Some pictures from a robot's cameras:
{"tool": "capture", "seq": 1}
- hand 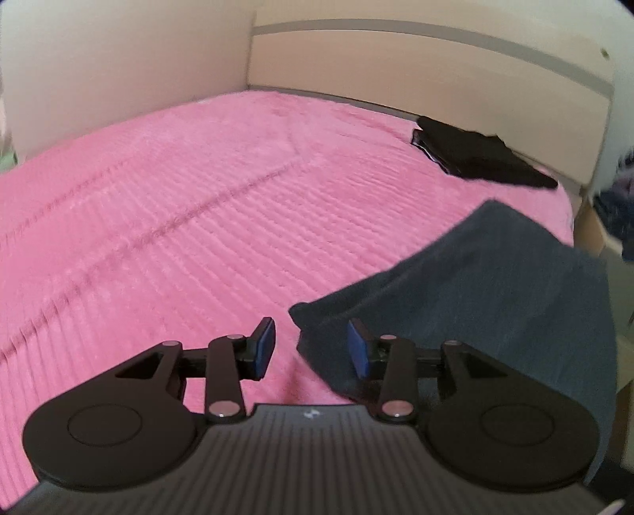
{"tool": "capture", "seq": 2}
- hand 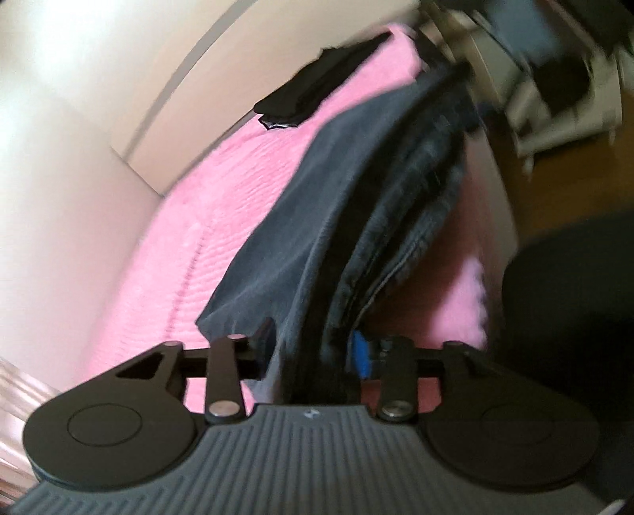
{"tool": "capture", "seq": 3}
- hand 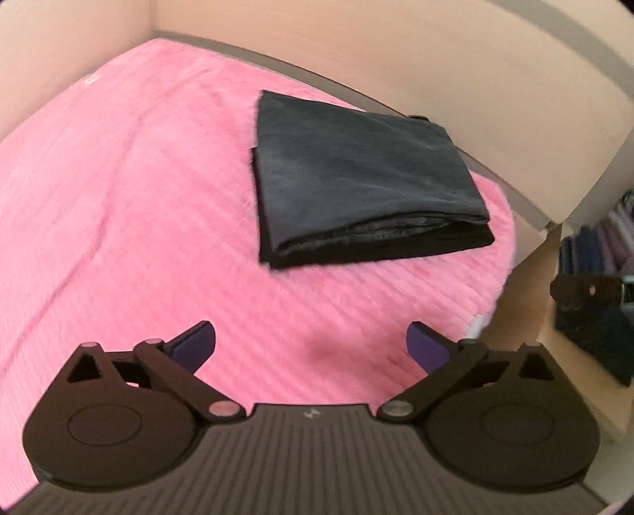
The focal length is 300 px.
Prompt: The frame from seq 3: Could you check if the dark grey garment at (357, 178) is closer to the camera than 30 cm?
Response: No

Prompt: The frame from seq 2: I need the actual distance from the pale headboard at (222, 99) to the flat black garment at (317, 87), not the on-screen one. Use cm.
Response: 52.4 cm

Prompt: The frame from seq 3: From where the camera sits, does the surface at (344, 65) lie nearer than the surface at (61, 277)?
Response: No

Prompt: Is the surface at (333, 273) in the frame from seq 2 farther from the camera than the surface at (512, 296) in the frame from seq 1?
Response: No

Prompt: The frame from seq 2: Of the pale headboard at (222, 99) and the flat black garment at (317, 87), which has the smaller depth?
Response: The flat black garment

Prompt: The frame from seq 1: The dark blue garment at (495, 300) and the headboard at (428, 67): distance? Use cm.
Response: 87.4 cm

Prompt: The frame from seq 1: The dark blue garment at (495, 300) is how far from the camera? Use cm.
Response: 23.7 cm

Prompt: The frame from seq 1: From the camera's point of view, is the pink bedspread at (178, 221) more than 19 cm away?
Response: Yes

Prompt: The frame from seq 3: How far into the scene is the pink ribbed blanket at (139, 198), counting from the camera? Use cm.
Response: 43.9 cm

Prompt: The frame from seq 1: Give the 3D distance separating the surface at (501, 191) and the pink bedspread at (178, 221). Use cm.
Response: 58.1 cm

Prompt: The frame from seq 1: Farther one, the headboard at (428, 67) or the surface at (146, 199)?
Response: The headboard at (428, 67)

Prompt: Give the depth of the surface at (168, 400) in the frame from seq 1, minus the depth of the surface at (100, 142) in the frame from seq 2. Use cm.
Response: -108.1 cm

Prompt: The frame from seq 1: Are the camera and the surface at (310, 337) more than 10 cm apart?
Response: Yes

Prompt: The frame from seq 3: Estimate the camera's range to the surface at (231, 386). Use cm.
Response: 31.5 cm

